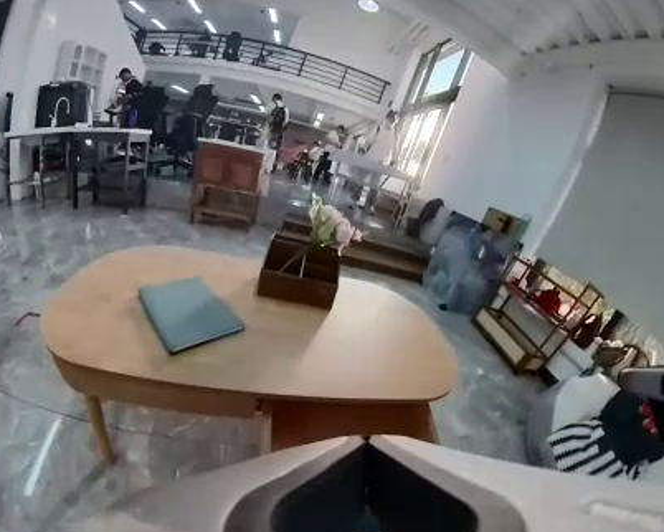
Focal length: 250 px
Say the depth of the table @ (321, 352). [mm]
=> approximately 474 millimetres
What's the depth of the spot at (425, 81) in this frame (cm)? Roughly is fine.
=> approximately 392 centimetres
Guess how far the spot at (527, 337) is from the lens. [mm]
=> approximately 1528 millimetres
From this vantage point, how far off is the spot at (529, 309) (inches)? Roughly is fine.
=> approximately 59 inches
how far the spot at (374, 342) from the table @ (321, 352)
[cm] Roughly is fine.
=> approximately 14 centimetres
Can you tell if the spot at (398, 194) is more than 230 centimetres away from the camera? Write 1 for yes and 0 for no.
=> 1
